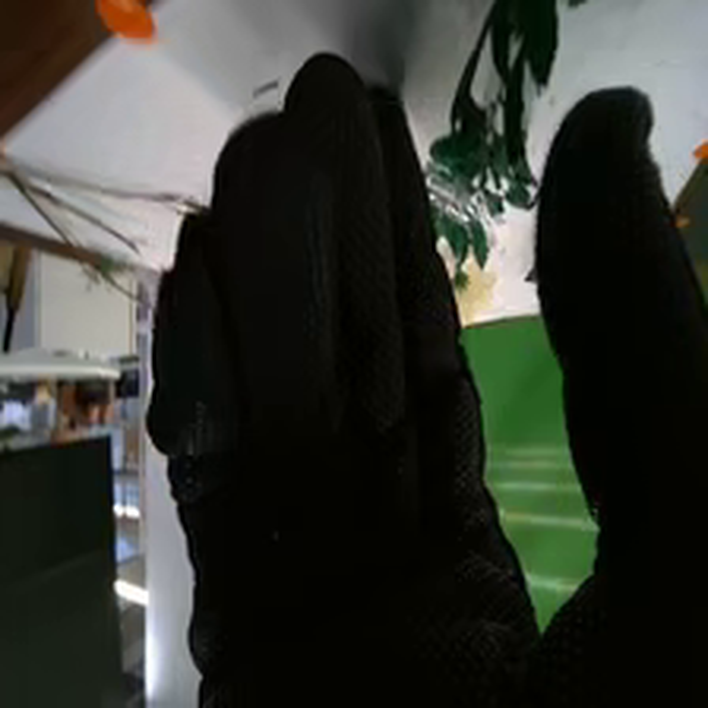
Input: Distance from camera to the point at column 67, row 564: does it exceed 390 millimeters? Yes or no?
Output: yes
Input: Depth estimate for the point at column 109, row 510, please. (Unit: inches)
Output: I'd estimate 34.1 inches.
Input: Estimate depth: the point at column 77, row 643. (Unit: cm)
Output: It's 78.3 centimeters away.
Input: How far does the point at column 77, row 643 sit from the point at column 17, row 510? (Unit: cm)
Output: I get 20.5 centimeters.
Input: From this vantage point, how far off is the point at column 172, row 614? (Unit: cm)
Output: I'd estimate 318.8 centimeters.
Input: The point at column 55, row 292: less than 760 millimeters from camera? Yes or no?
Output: no
